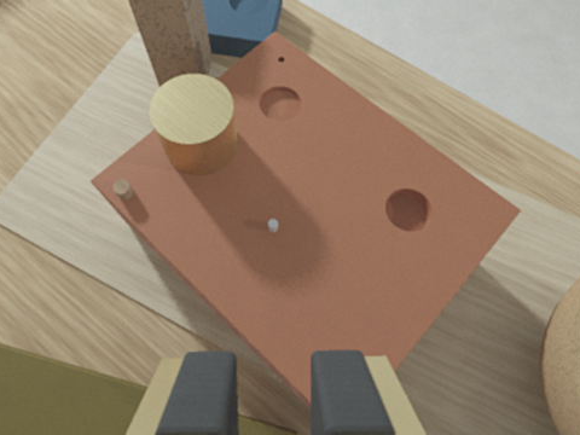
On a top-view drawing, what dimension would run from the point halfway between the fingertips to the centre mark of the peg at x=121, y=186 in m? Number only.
0.13

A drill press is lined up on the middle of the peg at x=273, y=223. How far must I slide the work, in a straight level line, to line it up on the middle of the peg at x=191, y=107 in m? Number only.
0.07

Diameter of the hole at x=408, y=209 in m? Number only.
0.03

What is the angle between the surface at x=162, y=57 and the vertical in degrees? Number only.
0

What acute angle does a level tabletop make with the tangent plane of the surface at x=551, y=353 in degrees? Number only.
76

